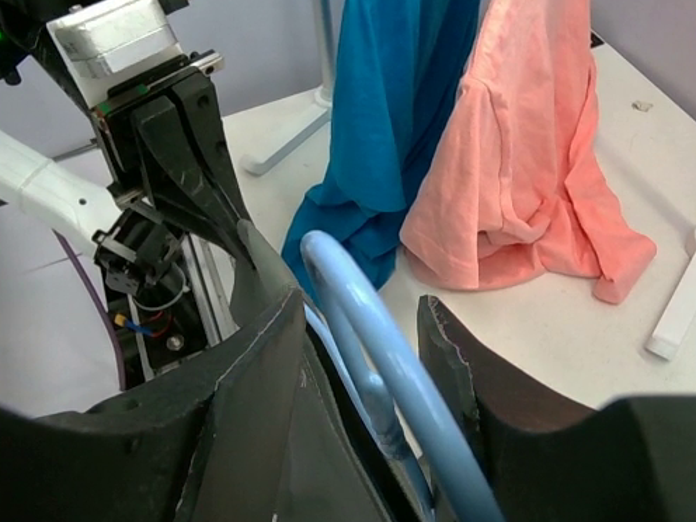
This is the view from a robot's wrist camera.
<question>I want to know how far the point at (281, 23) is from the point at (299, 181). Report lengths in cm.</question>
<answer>25.2</answer>
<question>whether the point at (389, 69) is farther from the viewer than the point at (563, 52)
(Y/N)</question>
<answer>N.</answer>
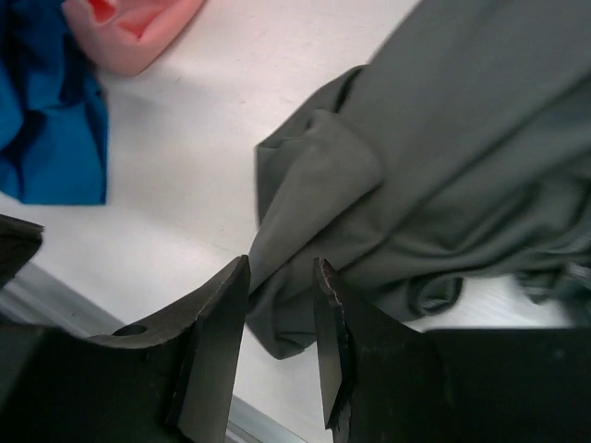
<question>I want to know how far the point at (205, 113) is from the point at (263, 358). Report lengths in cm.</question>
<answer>19.1</answer>
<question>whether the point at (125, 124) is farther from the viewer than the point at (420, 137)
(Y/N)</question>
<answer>Y.</answer>
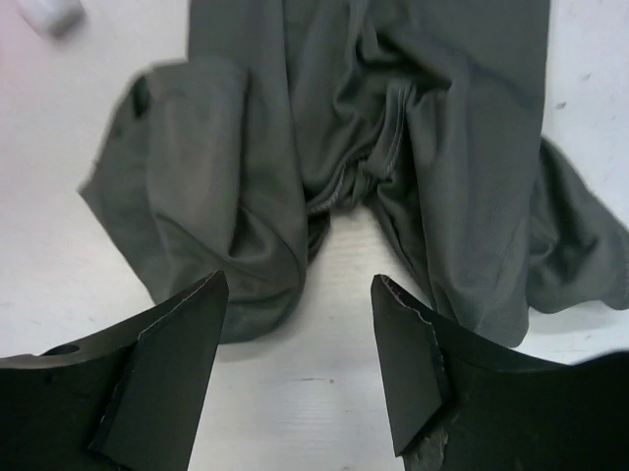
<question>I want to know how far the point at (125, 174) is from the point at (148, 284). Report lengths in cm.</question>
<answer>6.4</answer>
